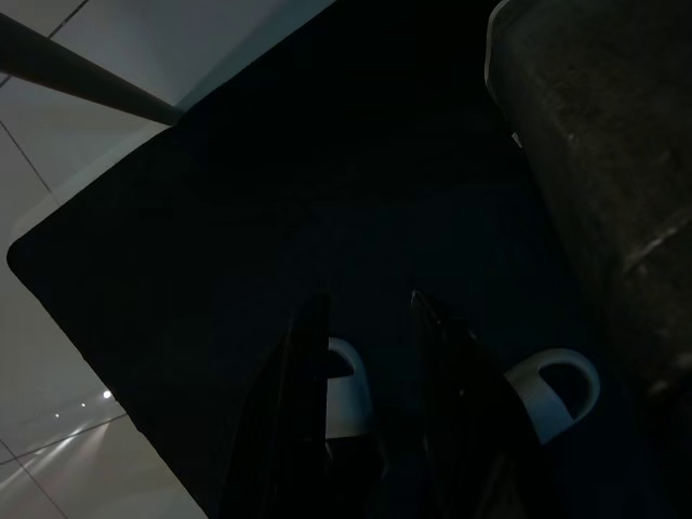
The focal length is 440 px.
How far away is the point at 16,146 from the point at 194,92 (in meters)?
0.28

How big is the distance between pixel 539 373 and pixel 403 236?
0.21 m

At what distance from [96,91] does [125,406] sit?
49.7cm

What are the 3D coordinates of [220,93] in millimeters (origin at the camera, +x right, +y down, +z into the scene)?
(-142, -180, 481)

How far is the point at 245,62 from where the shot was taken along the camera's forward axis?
46.5 centimetres

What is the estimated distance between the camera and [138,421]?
64.5 cm

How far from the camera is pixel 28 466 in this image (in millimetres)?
752

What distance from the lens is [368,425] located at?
50.0 centimetres

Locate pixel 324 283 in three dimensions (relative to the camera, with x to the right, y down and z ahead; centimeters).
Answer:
(-2.9, 3.0, 52.0)

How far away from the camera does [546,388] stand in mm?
466

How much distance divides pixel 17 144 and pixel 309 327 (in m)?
0.66

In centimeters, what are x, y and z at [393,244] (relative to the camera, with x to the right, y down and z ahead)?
(4.8, -1.5, 49.4)

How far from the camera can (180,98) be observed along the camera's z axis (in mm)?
487

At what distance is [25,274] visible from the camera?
0.62 metres

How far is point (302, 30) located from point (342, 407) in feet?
1.32

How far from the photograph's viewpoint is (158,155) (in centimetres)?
52.2

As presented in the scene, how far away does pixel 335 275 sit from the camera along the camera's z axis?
0.52 m
